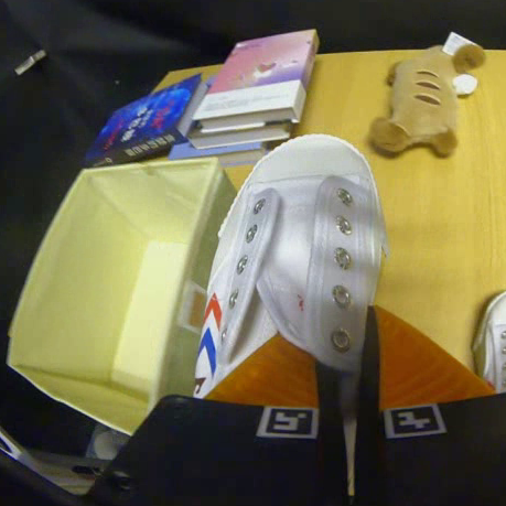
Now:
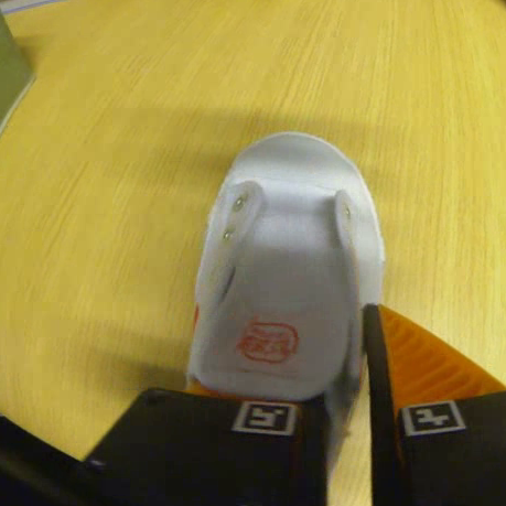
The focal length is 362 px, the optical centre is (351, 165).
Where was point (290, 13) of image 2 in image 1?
[467, 175]
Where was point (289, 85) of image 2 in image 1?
[493, 239]
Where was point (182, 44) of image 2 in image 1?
[401, 211]
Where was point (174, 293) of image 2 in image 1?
hidden
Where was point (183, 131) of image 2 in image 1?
[437, 284]
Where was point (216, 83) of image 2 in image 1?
[444, 244]
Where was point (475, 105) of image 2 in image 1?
out of view
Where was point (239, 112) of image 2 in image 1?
[469, 265]
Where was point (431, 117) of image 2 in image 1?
out of view
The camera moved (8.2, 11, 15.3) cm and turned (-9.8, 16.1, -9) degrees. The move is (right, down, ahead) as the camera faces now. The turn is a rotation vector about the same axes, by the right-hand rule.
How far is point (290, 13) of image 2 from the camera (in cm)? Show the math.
In image 1: (467, 175)
Lens distortion: too large to triangulate
Estimated depth: about 31.4 cm
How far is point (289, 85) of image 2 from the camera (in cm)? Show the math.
In image 1: (493, 239)
Lens distortion: too large to triangulate
Estimated depth: about 26.1 cm
